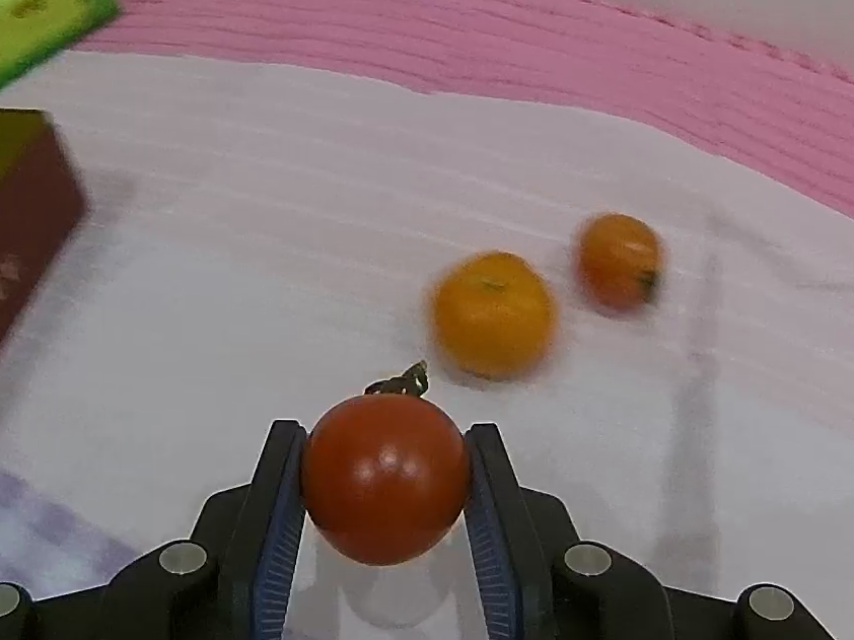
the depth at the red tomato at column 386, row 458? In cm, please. 9.9 cm.
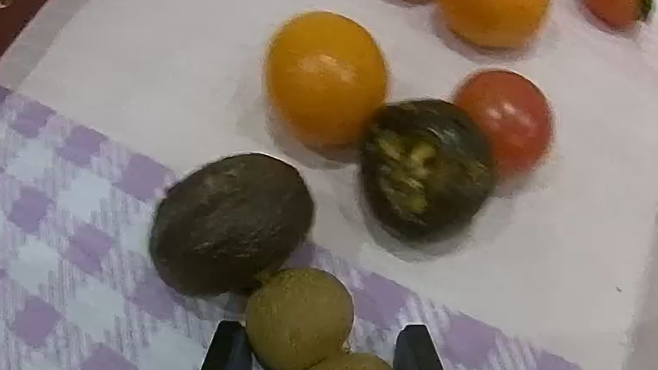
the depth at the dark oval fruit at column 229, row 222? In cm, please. 11.3 cm.
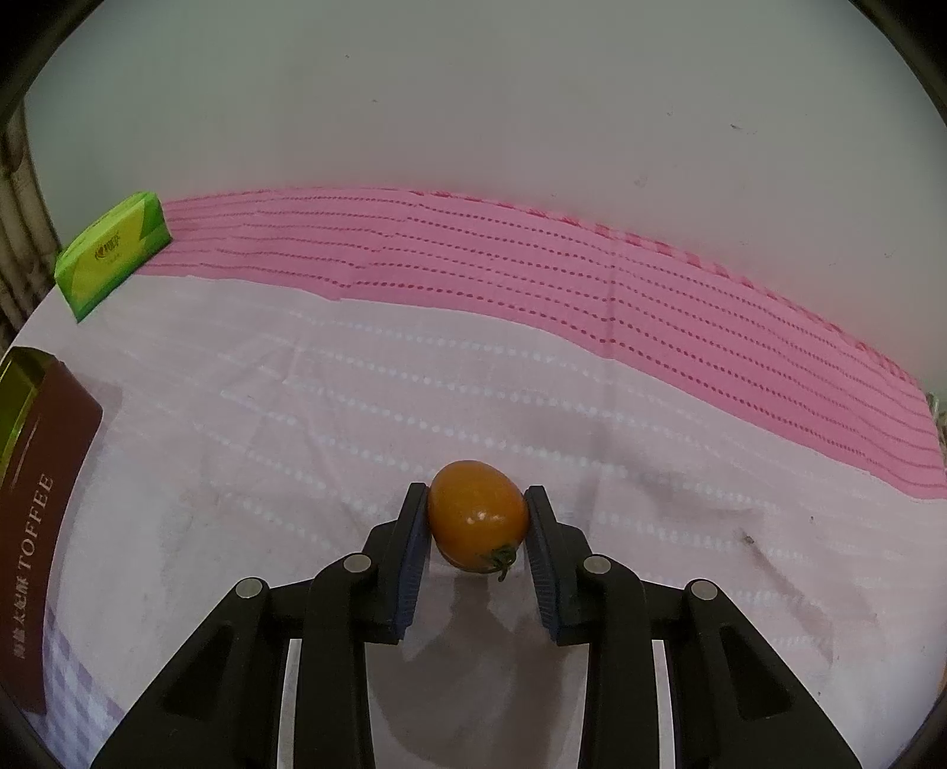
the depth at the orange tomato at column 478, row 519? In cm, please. 9.4 cm.
